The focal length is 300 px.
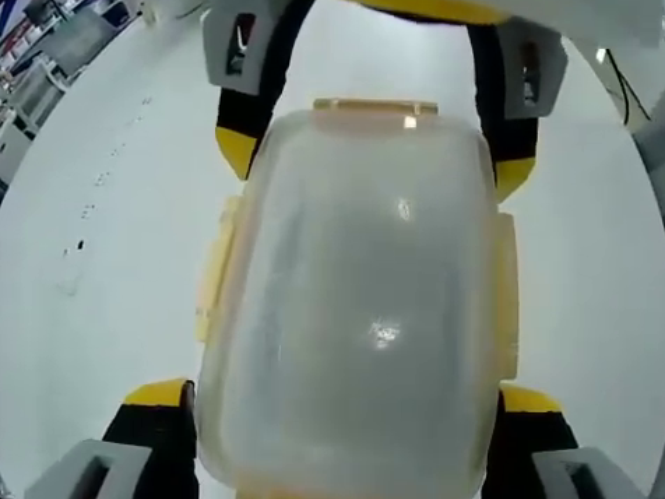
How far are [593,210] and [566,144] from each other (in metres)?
0.067

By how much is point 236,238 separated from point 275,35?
0.081m

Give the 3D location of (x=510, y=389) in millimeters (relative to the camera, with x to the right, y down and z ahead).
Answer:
(65, 52, 86)

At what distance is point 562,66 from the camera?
0.202ft

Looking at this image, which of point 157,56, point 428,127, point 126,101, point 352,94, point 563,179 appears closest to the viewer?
point 428,127

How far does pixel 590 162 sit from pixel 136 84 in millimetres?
602

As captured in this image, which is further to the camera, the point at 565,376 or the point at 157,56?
the point at 157,56

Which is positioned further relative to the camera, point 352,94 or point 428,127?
point 352,94

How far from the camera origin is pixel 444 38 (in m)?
0.262

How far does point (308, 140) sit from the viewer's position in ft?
0.441

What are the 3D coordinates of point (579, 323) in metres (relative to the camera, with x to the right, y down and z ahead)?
(0.161, 0.049, 0.139)

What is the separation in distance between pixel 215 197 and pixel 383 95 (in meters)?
0.165

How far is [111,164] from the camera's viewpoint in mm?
270

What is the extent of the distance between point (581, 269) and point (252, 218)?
0.693 feet

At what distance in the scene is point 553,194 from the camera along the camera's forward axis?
17.4 centimetres

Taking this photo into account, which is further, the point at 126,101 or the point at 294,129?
the point at 126,101

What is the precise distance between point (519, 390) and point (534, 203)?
0.477 ft

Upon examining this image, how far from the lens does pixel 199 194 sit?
22.0 cm

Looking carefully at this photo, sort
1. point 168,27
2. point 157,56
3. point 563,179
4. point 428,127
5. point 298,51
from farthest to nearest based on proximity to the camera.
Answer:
1. point 168,27
2. point 157,56
3. point 298,51
4. point 563,179
5. point 428,127

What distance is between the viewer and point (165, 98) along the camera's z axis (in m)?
0.296

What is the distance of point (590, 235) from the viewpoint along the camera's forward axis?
158 mm

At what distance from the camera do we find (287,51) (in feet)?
0.293

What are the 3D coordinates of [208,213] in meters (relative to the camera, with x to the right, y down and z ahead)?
(-0.095, -0.028, 0.212)
